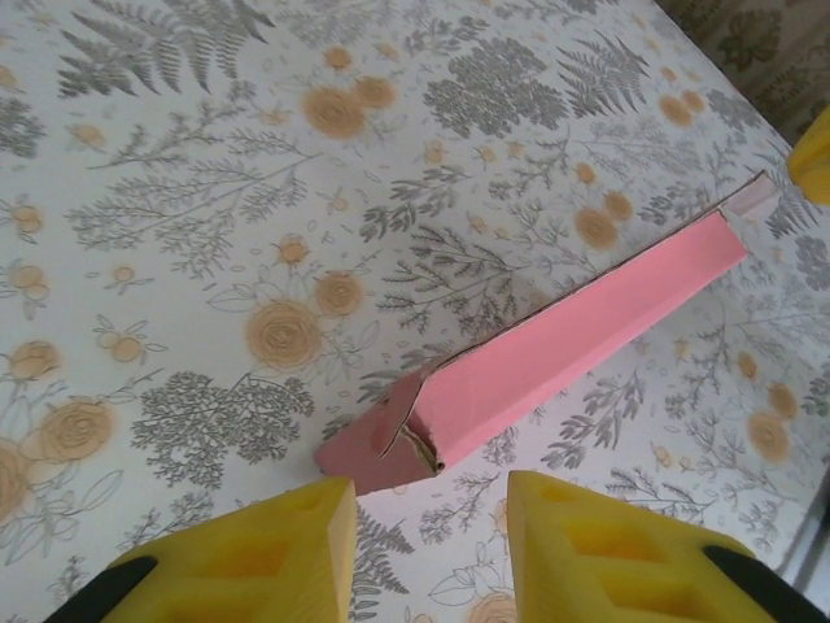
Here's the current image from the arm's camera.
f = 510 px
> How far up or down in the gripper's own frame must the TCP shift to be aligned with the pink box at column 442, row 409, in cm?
Shift 2.1 centimetres down.
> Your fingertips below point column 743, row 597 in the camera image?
No.
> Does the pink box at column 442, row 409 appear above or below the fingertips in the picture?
The pink box at column 442, row 409 appears above the fingertips in the picture.
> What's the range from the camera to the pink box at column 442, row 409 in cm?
Close to 15.3 centimetres.
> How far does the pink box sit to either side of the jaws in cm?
Just about 0.5 centimetres to the right.
